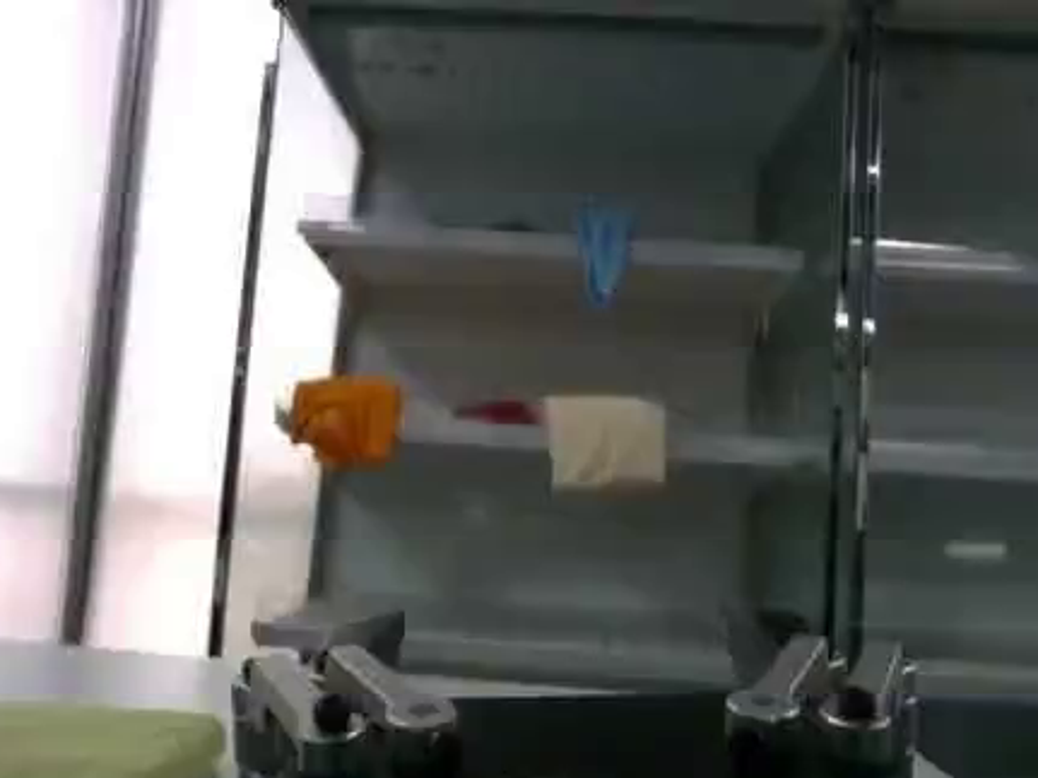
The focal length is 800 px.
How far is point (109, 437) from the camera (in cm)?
200.8
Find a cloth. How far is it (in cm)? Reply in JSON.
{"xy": [605, 429], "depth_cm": 133.3}
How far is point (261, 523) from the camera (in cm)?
140.2
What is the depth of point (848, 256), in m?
1.22
